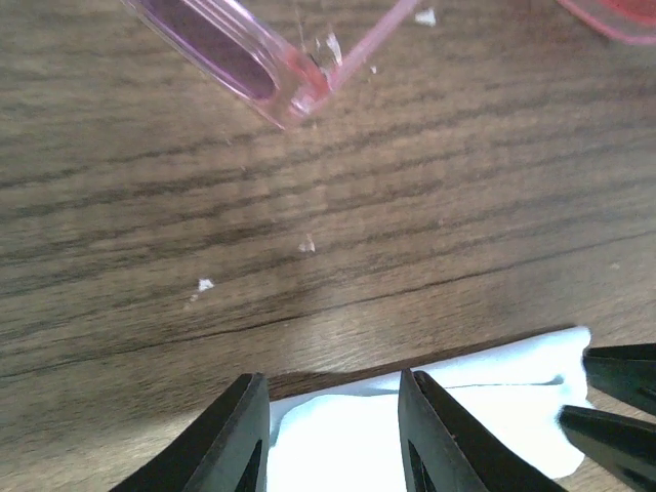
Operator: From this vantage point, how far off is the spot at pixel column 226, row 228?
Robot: 12.2 cm
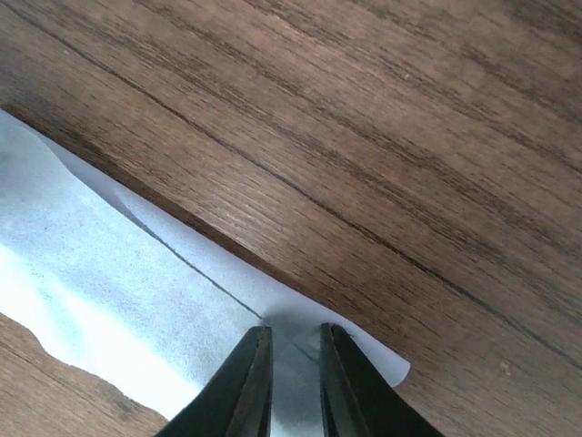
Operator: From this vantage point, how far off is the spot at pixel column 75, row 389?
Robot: 11.7 cm
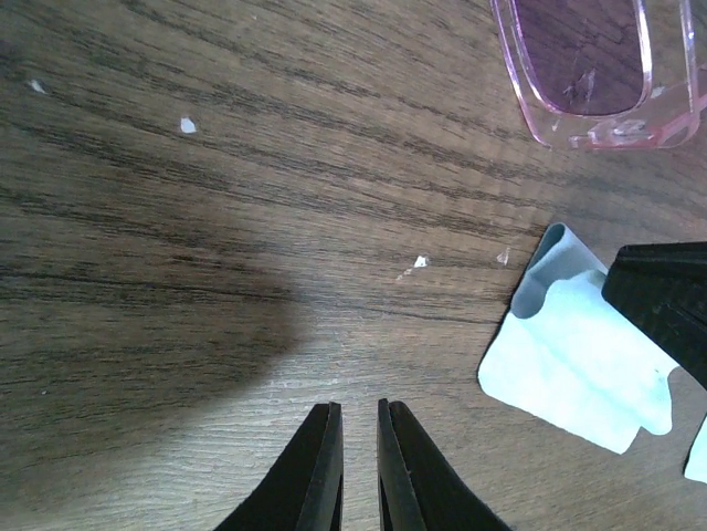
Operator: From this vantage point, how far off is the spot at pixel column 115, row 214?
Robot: 8.3 cm
